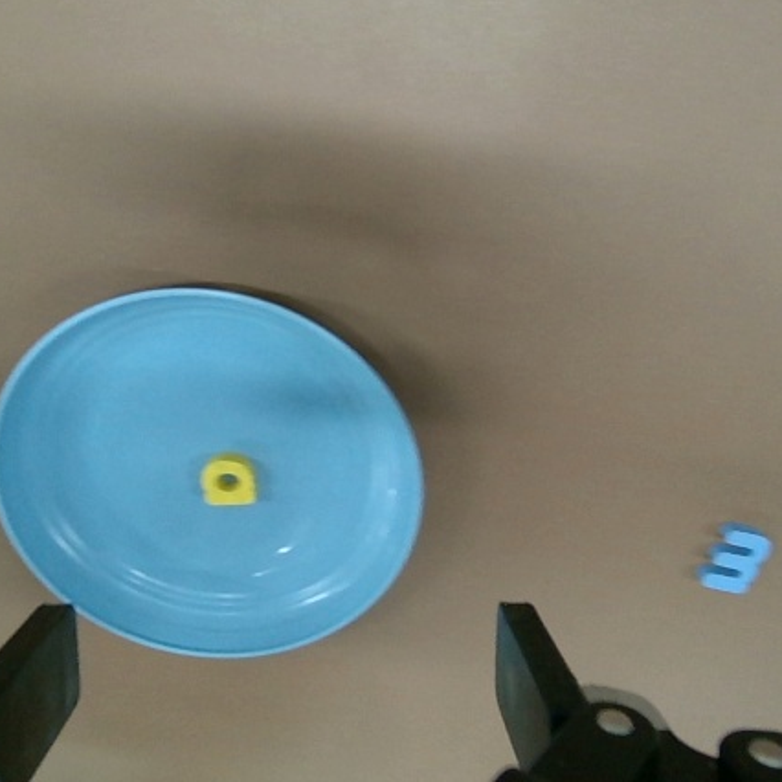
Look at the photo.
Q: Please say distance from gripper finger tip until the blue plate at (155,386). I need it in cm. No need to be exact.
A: 18 centimeters.
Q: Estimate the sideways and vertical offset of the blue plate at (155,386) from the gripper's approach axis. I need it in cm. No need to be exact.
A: Left by 7 centimeters, up by 3 centimeters.
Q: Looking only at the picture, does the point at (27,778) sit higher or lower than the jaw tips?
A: Lower.
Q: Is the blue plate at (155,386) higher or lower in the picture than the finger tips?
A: Higher.
